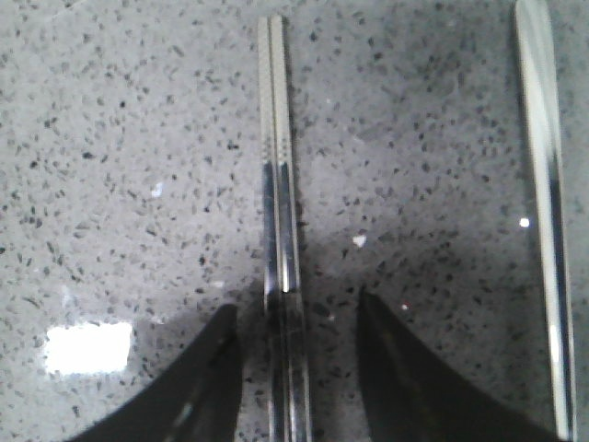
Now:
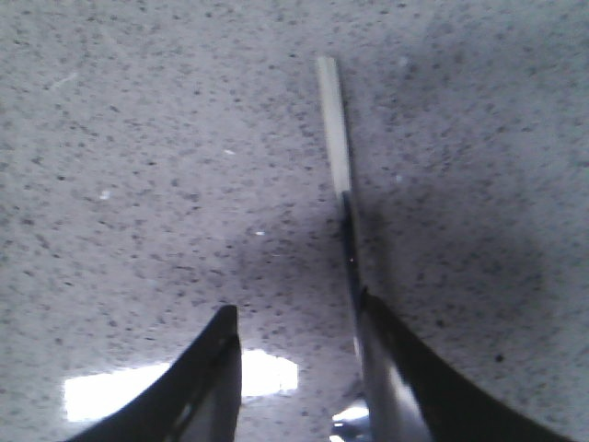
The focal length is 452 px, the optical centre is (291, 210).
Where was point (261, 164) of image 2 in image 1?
[411, 164]
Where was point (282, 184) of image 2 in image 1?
[441, 200]
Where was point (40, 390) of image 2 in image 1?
out of view
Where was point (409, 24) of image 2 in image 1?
out of view
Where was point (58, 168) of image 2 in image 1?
[85, 139]
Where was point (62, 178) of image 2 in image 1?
[91, 156]
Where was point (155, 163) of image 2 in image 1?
[241, 147]
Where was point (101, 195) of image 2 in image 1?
[153, 190]
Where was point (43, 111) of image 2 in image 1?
[65, 45]
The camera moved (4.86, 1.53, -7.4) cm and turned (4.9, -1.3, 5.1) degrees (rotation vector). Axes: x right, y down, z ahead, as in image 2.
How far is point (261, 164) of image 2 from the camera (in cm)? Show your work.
Same point in image 1: (411, 164)
Lens distortion: small
Corrected for the turn = (411, 164) rotated by (-4.9, 1.3, -5.1) degrees = (418, 192)
Parallax in x = 418 - 261 = 157 px
Pixels from centre = 418 - 291 = 127 px
Depth = (focal length * move right - pixels from centre * move ahead) / parallax = (452 * 4.86 - 127 * (-7.4)) / 157 = (2196.72 - (-939.8)) / 157 = 3136.52 / 157 = 20.0 cm
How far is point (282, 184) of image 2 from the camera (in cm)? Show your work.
Same point in image 1: (441, 200)
Lens distortion: small
Corrected for the turn = (441, 200) rotated by (-4.9, 1.3, -5.1) degrees = (453, 225)
Parallax in x = 453 - 282 = 171 px
Pixels from centre = 453 - 291 = 162 px
Depth = (focal length * move right - pixels from centre * move ahead) / parallax = (452 * 4.86 - 162 * (-7.4)) / 171 = (2196.72 - (-1198.8)) / 171 = 3395.52 / 171 = 19.9 cm
